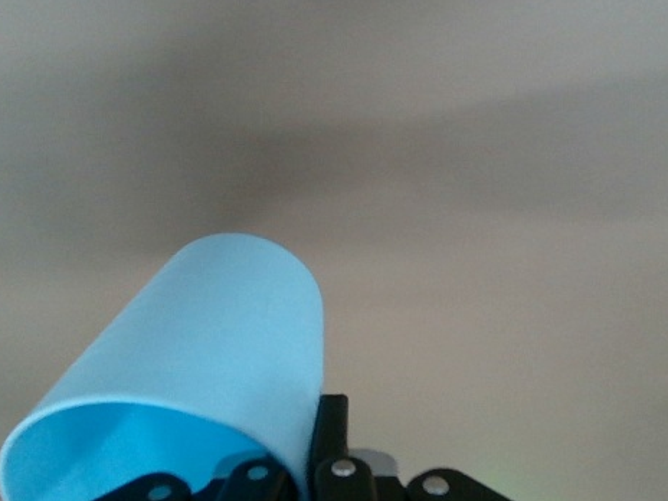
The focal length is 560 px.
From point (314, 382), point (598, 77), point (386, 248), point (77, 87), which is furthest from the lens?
point (386, 248)

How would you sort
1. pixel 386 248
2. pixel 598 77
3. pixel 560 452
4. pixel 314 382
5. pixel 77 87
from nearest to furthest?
pixel 314 382 → pixel 598 77 → pixel 77 87 → pixel 386 248 → pixel 560 452

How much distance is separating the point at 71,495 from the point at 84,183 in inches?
7.93

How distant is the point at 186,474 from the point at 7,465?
54mm

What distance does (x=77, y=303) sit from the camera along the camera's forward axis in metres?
0.38

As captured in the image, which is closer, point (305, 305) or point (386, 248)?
point (305, 305)

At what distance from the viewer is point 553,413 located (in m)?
0.39

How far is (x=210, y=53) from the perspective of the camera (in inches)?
9.98

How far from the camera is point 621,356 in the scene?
0.35m

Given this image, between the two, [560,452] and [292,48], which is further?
[560,452]

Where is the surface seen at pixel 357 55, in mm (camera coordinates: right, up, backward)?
(11, 87, -245)

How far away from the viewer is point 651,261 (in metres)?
0.30

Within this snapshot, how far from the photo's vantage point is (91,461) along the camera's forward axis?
163 mm

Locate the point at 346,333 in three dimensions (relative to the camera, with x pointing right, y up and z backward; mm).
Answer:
(8, -53, -364)

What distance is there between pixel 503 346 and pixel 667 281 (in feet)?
0.34

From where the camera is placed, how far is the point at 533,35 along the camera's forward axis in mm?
229

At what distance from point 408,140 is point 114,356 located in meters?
0.18

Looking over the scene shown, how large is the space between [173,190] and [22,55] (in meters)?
0.10

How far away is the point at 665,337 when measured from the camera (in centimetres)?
33.0

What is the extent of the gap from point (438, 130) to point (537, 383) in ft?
0.66

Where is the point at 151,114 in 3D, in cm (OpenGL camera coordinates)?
(-9.1, 6.8, -27.8)

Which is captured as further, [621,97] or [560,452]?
[560,452]

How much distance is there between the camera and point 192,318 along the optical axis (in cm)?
14.1
